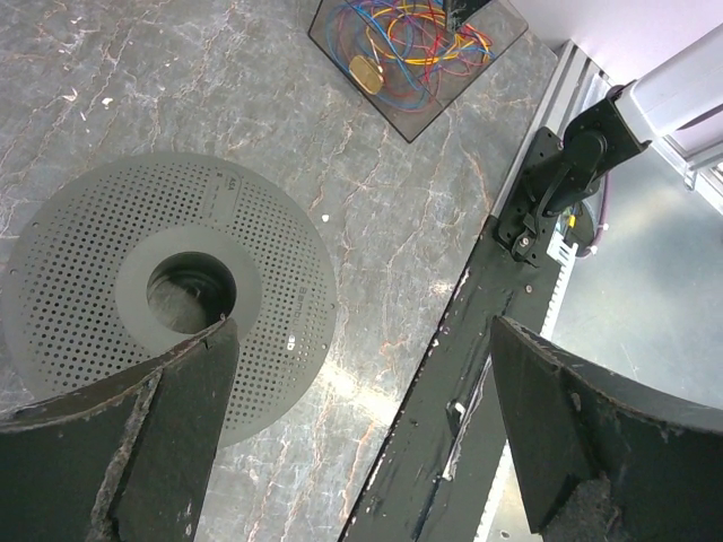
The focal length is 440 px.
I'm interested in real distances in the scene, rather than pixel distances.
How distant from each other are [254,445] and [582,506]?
296mm

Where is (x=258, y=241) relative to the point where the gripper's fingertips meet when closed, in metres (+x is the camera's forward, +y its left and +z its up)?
(0.164, 0.076, 0.041)

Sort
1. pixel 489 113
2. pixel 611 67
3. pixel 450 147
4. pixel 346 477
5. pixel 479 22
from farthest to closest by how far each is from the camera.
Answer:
pixel 611 67 > pixel 479 22 > pixel 489 113 > pixel 450 147 > pixel 346 477

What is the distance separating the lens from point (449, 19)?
1.550ft

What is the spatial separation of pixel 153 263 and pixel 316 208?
0.562 feet

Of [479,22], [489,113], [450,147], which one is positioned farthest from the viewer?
[479,22]

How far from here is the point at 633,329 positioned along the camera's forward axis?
0.560m

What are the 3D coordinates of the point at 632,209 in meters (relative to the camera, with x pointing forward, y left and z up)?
(0.629, -0.378, 0.090)

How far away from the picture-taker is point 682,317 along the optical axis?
2.013ft

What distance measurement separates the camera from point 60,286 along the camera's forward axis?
0.254 meters

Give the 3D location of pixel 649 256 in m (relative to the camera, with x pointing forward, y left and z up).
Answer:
(0.616, -0.394, 0.021)

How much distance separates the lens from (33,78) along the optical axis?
13.41 inches

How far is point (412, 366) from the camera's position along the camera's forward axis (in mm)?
415

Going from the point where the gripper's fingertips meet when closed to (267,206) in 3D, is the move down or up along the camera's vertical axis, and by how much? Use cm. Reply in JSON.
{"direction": "up", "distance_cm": 6.8}

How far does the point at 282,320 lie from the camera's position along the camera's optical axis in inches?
12.03

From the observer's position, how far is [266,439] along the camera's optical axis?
13.51 inches

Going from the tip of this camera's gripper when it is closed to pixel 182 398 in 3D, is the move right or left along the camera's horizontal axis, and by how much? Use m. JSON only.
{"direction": "left", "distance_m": 0.042}

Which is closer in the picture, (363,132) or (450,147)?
(363,132)

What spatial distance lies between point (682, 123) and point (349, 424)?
1.294 feet

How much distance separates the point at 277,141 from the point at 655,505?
0.407 m

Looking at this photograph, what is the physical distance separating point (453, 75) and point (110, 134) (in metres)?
0.391

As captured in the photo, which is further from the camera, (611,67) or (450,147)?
(611,67)

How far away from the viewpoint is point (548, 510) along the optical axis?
0.336ft

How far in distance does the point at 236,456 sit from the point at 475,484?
21.8 centimetres

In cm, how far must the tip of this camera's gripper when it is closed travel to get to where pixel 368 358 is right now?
25.6

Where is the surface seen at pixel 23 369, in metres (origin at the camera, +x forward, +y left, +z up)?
(0.238, 0.187, -0.053)

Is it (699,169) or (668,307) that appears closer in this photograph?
(668,307)
